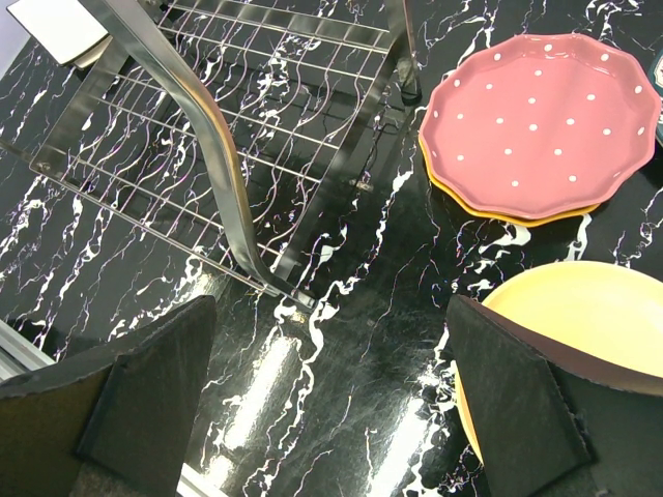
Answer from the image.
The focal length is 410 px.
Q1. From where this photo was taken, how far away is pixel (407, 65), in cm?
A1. 40.6 cm from the camera.

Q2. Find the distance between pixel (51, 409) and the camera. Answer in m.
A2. It's about 0.063 m away.

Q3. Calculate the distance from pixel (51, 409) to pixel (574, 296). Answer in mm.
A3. Looks like 369 mm.

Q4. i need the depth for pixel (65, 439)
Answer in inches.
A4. Pixel (65, 439) sits about 2.6 in away.

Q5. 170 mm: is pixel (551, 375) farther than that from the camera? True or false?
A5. false

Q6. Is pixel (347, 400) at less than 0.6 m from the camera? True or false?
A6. true

